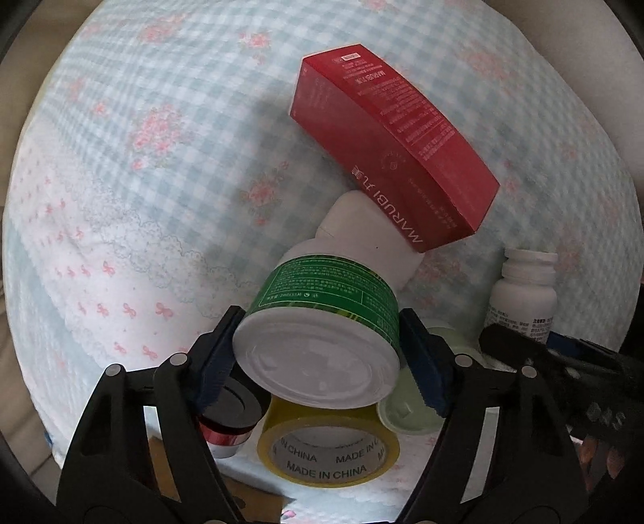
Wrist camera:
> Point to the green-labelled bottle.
322,322
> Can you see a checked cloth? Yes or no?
Yes.
